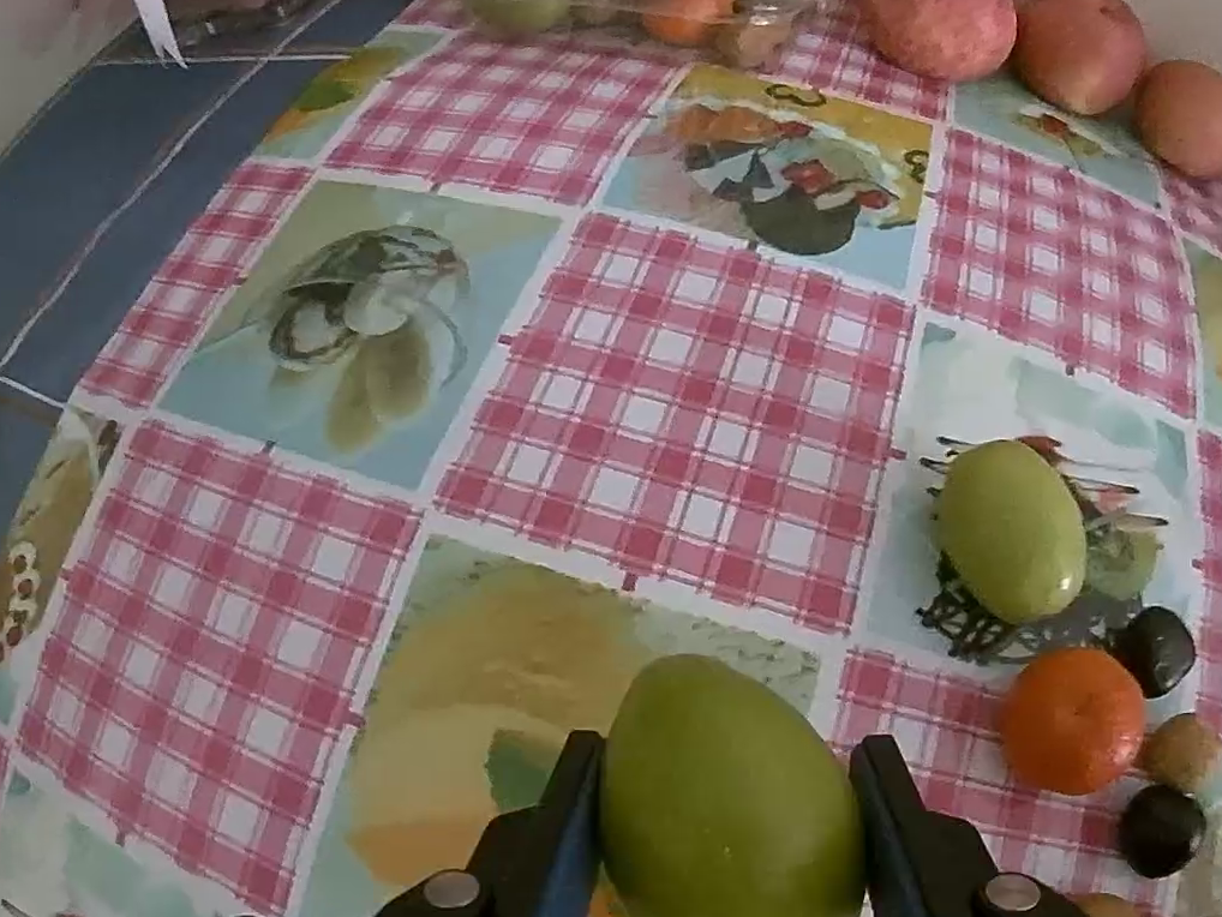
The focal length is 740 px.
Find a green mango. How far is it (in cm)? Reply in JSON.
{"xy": [728, 823], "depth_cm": 8.8}
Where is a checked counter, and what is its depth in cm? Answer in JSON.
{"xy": [686, 383], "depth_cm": 21.8}
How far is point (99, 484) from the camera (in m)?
0.183
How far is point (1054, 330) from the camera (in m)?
0.244
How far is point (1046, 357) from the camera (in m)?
0.240
